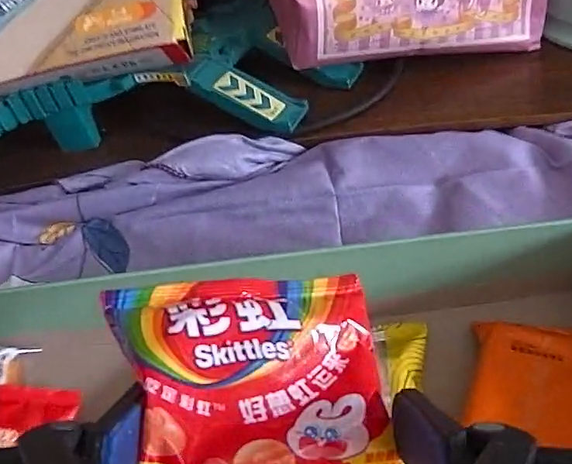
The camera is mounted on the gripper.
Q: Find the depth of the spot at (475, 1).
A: 397 millimeters.
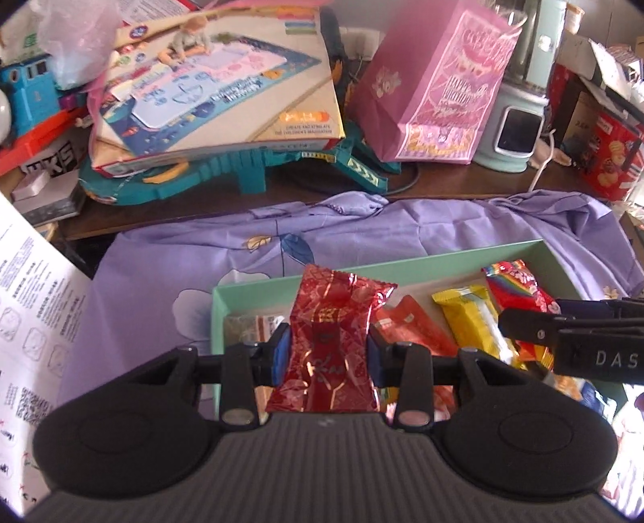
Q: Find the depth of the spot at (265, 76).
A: 318 millimeters.
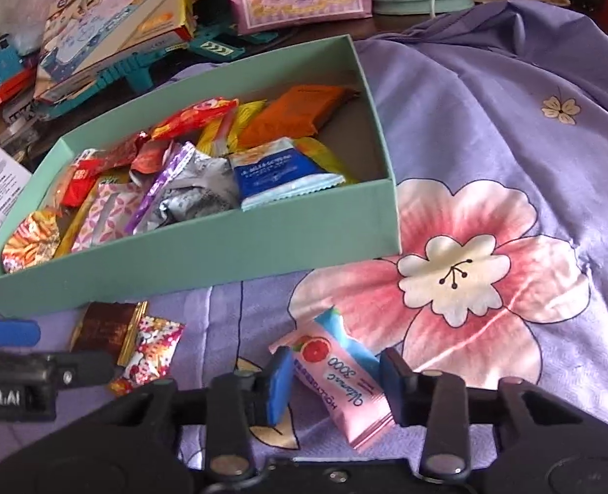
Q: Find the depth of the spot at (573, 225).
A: 188 millimeters.
